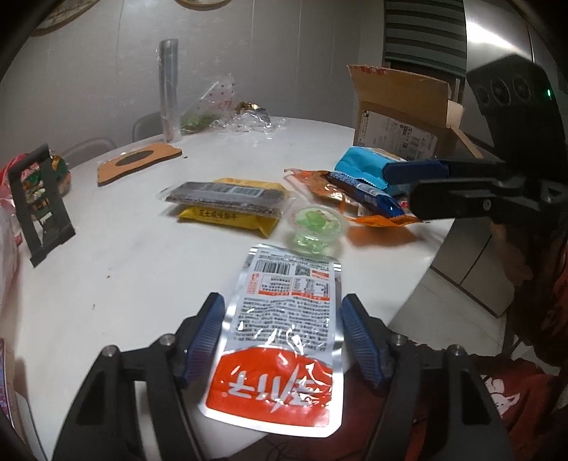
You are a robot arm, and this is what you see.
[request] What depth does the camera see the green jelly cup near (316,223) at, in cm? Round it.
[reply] About 16 centimetres from the camera.
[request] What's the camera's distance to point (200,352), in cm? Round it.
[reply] 8 centimetres or so.
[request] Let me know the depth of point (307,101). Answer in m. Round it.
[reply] 1.44 metres or so.
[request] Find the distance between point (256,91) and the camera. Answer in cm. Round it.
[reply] About 115 centimetres.
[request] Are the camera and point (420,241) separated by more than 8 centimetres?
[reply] Yep
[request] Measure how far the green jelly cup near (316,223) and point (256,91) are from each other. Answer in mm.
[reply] ~1379 millimetres
